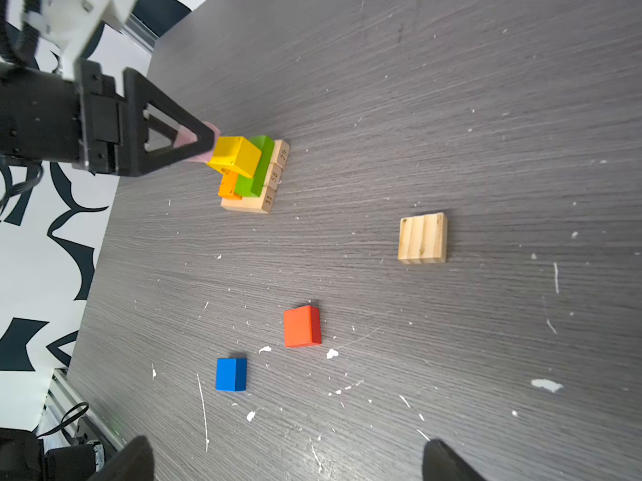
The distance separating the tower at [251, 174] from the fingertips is 265 mm.
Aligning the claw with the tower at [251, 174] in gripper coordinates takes 34 mm to the left and 31 mm up.
